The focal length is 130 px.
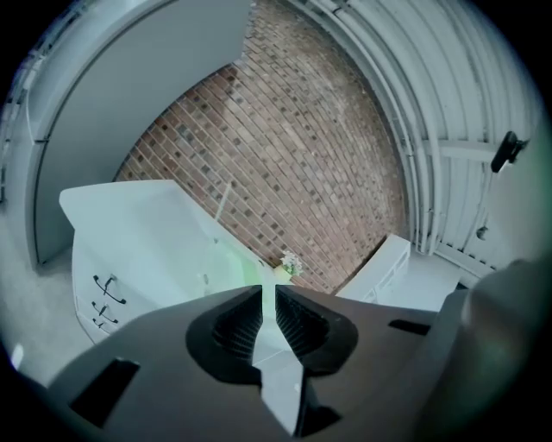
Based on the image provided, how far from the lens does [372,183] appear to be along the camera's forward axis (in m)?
1.037

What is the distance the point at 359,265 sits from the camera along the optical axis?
4.418 ft

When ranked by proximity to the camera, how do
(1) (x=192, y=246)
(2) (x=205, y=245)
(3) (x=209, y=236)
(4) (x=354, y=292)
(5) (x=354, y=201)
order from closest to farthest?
1. (1) (x=192, y=246)
2. (2) (x=205, y=245)
3. (3) (x=209, y=236)
4. (5) (x=354, y=201)
5. (4) (x=354, y=292)

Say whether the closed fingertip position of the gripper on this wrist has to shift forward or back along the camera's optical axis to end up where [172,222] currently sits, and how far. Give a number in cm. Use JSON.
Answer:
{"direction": "forward", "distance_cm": 27.5}

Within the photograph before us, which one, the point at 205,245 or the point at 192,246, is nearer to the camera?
the point at 192,246

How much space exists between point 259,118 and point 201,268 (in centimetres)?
82.3

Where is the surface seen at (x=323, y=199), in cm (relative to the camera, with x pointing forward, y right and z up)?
(93.6, 37.4, 15.4)

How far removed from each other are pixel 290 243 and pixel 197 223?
25.67 inches

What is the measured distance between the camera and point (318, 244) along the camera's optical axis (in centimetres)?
105.2

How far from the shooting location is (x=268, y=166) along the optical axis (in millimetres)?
759

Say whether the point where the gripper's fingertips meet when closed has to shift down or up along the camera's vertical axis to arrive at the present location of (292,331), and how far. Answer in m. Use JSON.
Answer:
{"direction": "down", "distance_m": 0.031}

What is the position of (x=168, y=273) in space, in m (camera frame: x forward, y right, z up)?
(0.242, -0.246, -0.124)

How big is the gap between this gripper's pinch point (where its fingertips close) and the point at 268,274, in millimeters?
735

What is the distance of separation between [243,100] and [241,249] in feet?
2.957

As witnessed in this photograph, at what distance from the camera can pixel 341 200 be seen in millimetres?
988

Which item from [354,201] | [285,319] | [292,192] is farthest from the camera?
[354,201]

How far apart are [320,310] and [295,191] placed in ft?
2.748

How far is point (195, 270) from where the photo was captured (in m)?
0.325

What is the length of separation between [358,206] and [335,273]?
28.29 inches

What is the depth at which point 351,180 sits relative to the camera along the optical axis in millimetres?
960

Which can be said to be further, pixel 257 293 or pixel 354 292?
pixel 354 292

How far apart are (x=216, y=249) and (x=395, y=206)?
191.8 centimetres

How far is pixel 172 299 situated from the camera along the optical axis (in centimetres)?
20.2

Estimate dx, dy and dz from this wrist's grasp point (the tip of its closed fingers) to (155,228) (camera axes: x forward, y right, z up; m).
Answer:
(0.188, -0.348, 0.030)

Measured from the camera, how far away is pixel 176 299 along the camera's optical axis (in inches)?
8.30

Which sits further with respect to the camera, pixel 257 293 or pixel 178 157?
pixel 178 157

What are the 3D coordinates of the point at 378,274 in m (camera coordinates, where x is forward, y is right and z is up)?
(1.098, 1.099, -0.578)
